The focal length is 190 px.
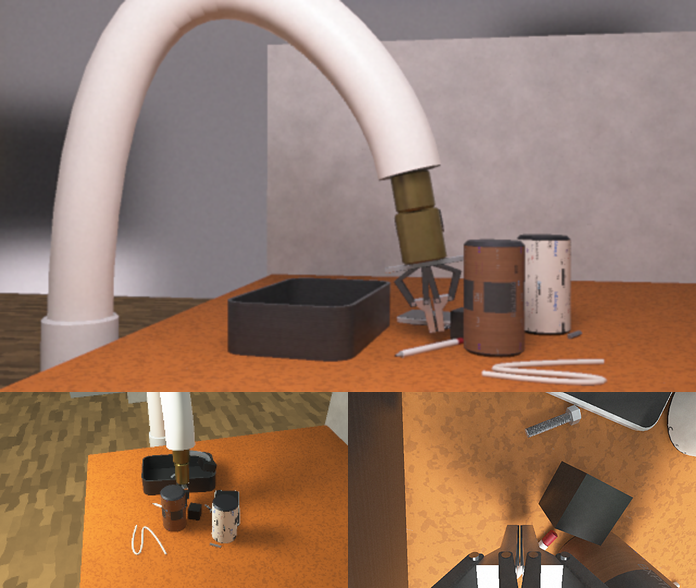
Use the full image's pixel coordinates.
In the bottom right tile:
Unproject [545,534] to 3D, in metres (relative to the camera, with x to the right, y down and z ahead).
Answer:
(0.018, 0.035, 0.146)

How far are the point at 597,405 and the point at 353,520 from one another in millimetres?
131

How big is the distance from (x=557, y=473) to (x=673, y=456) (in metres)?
0.10

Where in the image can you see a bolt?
(564,418)

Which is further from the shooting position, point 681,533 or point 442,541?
point 681,533

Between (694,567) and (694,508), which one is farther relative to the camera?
(694,567)

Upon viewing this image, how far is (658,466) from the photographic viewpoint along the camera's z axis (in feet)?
0.47

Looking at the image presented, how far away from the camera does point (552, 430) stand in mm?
121

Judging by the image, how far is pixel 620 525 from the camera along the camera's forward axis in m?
0.16

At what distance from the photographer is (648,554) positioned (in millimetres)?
175

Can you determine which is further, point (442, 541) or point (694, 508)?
point (694, 508)

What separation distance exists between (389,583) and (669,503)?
21.0 centimetres

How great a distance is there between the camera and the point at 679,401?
119 mm

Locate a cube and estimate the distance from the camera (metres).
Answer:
(582, 504), 0.103 metres

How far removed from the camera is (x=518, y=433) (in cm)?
11.7

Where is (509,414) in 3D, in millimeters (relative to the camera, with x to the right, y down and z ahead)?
(-8, -45, 113)

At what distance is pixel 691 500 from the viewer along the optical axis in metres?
0.16

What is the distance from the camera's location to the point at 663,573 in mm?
188

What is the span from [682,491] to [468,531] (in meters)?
0.18
